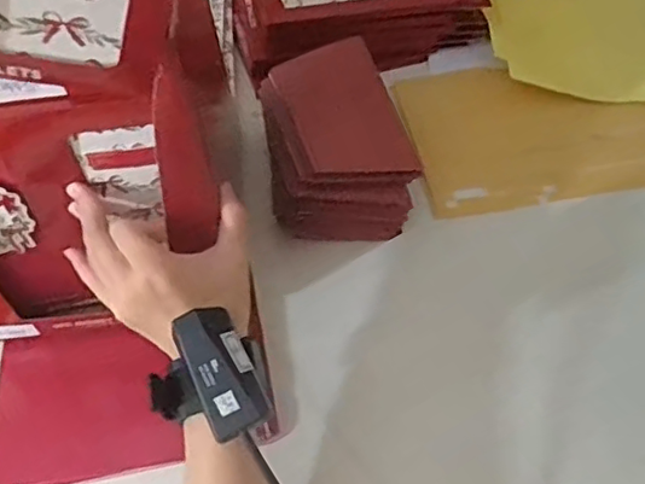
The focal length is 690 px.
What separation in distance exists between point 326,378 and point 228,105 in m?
0.271

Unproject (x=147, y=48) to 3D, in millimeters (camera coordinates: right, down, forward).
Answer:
(-87, -96, 349)

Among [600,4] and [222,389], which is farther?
[600,4]

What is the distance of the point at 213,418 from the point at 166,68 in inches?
7.30

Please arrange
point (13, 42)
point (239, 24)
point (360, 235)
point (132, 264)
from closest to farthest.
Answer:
point (13, 42), point (132, 264), point (360, 235), point (239, 24)

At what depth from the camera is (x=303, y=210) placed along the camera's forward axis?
561 millimetres

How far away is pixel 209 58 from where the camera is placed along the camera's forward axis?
61.0cm

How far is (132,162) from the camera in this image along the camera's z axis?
444 millimetres

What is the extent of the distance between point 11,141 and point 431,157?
16.48 inches

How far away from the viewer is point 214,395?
0.372 m

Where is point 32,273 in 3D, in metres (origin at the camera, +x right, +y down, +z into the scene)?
(-0.201, 0.022, 0.489)

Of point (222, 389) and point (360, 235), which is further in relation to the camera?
point (360, 235)

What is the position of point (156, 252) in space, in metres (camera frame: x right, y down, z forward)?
(-0.098, 0.006, 0.415)

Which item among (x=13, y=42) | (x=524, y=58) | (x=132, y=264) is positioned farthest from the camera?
(x=524, y=58)

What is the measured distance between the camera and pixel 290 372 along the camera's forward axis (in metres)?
0.520

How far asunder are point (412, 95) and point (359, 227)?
188mm

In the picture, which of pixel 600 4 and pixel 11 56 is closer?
pixel 11 56

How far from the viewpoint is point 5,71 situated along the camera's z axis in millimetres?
339

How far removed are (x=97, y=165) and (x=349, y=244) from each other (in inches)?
8.69

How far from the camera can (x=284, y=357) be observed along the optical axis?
527 millimetres

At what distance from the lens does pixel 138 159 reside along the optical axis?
443 millimetres

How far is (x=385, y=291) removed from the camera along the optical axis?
0.554 metres

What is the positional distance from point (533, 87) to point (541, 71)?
0.020 metres
